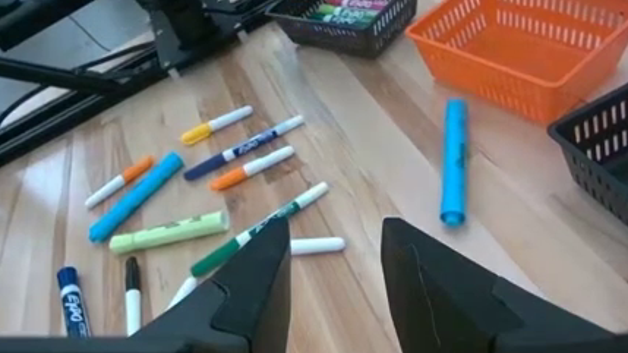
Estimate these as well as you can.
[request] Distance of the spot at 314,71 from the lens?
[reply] 53.7 cm.
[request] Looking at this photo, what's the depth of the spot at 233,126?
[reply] 52.1 cm.
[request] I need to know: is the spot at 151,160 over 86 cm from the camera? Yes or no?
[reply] No.
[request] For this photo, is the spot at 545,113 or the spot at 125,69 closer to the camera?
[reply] The spot at 545,113.
